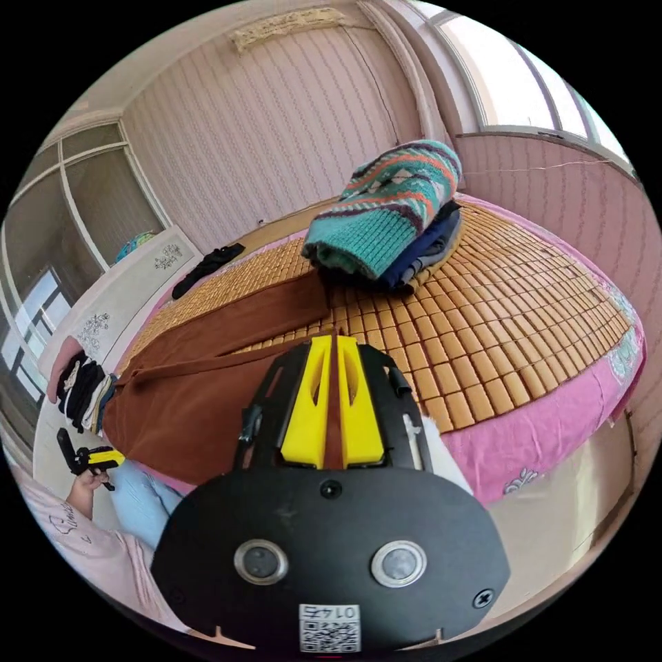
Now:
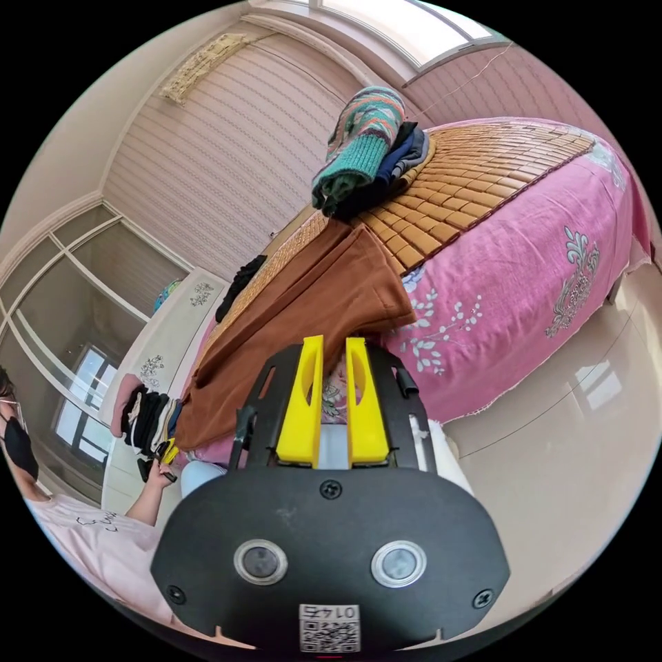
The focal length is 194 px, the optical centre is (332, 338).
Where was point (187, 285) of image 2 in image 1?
[158, 242]
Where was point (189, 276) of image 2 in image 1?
[164, 232]
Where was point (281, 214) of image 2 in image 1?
[278, 205]
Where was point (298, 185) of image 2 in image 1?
[307, 184]
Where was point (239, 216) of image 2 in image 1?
[236, 191]
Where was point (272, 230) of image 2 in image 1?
[262, 217]
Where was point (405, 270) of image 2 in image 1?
hidden
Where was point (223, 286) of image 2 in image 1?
[193, 256]
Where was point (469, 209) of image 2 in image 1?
[453, 407]
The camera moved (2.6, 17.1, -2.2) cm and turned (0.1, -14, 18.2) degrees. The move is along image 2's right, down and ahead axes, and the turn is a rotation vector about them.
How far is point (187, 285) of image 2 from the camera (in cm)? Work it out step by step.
Match in image 1: (158, 242)
Lens distortion: too large to triangulate
Depth: about 173.0 cm
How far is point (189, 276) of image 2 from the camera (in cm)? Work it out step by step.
Match in image 1: (164, 232)
Lens distortion: too large to triangulate
Depth: about 179.9 cm
